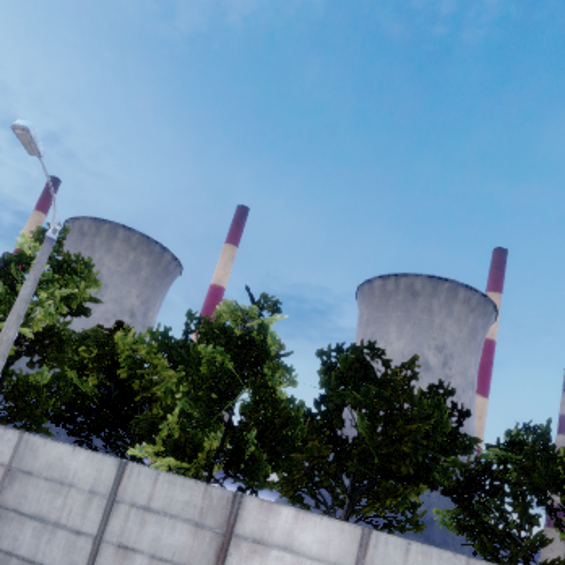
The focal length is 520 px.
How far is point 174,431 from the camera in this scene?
15.6 m

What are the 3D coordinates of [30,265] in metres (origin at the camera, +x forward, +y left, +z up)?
(19.11, 9.32, 0.48)

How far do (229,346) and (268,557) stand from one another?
763cm

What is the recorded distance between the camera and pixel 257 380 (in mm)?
16159

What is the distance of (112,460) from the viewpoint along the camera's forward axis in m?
12.4

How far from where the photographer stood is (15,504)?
40.3ft

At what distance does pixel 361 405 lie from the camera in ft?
51.9

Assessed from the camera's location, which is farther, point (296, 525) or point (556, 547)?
point (556, 547)

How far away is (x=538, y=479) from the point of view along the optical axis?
48.2ft

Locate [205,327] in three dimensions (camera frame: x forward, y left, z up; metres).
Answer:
(16.96, 2.56, -1.59)

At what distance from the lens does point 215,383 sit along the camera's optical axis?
52.1 feet

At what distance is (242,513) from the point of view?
11.7 m

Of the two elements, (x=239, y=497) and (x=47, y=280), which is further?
(x=47, y=280)

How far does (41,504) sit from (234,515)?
4930 mm

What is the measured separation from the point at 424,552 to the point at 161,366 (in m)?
9.97

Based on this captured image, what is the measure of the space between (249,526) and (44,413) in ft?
32.4

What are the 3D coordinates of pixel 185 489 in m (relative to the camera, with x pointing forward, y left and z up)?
(11.92, 2.33, -5.03)

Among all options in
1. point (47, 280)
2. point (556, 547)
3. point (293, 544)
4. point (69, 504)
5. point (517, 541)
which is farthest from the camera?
point (556, 547)

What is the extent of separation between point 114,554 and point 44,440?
136 inches

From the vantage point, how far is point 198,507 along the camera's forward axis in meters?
11.7

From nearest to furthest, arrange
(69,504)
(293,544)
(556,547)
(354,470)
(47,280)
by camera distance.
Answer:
(293,544), (69,504), (354,470), (47,280), (556,547)

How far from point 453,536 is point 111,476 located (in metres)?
66.0
